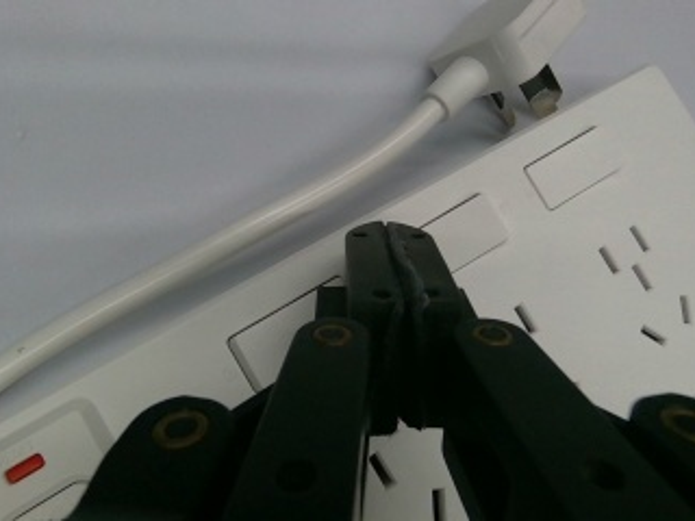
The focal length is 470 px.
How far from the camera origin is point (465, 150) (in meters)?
0.151

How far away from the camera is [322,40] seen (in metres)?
0.148

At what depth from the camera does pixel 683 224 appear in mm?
133

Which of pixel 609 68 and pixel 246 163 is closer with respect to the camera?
pixel 246 163

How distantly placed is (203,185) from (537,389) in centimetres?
10.4

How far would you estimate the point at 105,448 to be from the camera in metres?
0.093

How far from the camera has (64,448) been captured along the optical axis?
3.58 inches

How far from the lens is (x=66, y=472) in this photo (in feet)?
0.296

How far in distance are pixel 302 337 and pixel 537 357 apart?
3.4cm

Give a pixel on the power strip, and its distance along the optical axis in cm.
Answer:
(587, 250), 12.5 cm

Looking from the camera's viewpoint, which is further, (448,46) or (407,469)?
(448,46)

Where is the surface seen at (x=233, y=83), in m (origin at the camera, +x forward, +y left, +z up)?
(0.139, 0.034, 0.052)

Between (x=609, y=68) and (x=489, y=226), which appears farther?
(x=609, y=68)

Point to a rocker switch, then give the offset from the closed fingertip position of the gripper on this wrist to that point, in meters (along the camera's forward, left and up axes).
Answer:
(463,231), offset (0.006, -0.018, 0.009)

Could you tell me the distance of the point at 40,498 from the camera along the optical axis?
8.8 cm

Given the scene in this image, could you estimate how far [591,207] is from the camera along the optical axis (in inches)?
5.01

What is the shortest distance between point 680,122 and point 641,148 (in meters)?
0.018

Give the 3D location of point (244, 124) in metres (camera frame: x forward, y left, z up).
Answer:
(0.138, 0.030, 0.040)

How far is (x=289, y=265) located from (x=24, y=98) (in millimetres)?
88
